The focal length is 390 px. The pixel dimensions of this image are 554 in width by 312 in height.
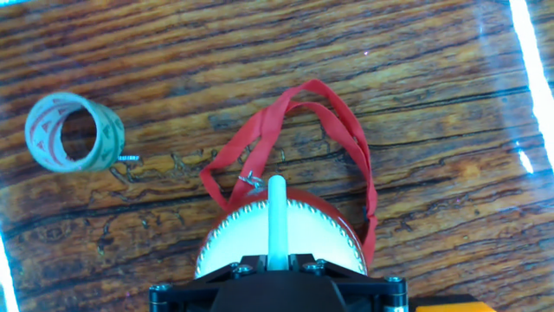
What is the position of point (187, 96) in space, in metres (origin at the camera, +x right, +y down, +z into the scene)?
(-0.118, -0.082, 0.494)

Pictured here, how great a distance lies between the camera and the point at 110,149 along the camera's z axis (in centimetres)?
46.2

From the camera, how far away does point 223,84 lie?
0.49 metres

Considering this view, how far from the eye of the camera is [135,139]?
0.49 meters

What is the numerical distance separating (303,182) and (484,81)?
0.840ft

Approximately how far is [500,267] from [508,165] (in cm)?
12.5

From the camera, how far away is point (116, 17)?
1.625 feet

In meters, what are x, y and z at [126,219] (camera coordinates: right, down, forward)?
(-0.193, 0.073, 0.493)

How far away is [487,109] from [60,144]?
534mm

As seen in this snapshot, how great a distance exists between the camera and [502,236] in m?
0.48

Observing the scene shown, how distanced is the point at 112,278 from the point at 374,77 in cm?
41.3

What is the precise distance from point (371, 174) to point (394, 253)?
10.1cm

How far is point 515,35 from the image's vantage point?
1.588ft

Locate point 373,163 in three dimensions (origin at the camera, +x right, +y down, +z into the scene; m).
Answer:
(0.116, 0.002, 0.487)

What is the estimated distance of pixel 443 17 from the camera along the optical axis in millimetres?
486

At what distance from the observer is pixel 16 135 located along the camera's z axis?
19.63 inches

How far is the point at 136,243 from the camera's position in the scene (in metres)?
0.49

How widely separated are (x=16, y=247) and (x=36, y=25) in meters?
0.28
